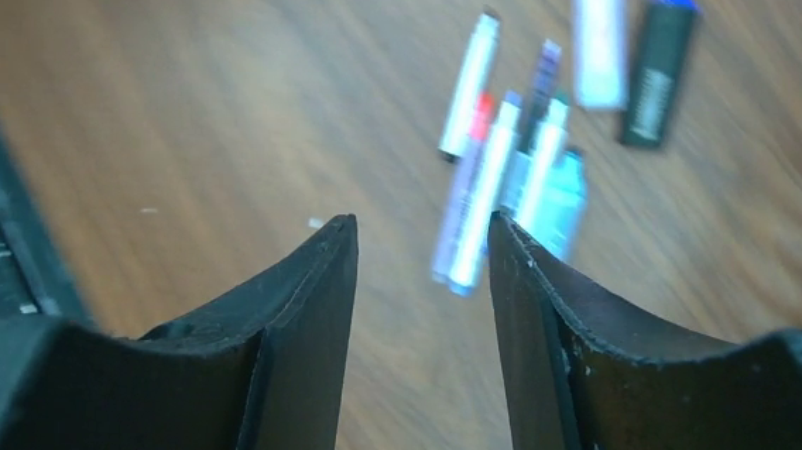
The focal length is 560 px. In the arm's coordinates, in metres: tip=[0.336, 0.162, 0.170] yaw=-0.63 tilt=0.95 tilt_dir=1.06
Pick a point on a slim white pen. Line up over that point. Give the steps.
Slim white pen: pixel (466, 264)
Spot straight below the gripper: (473, 210)
Gap right in the picture ~ -0.003 m
Gap up in the picture ~ -0.028 m
Picture right, in the arm's axes = (cos(yaw), sin(yaw)) = (cos(-0.63), sin(-0.63)) = (0.808, -0.589)
Picture up, in the arm's axes = (-sin(yaw), cos(yaw)) = (0.589, 0.808)
Move = gap right * picture right + gap up * picture up = -0.003 * (0.808, -0.589) + (-0.028) * (0.589, 0.808) = (-0.019, -0.021) m
Goal = tip + move = (0.336, 0.162) + (-0.019, -0.021) = (0.317, 0.141) m
Length of the move = sqrt((-0.019)**2 + (-0.021)**2) = 0.028 m
Already lined up (within 0.02 m)? 0.028 >= 0.02, so no
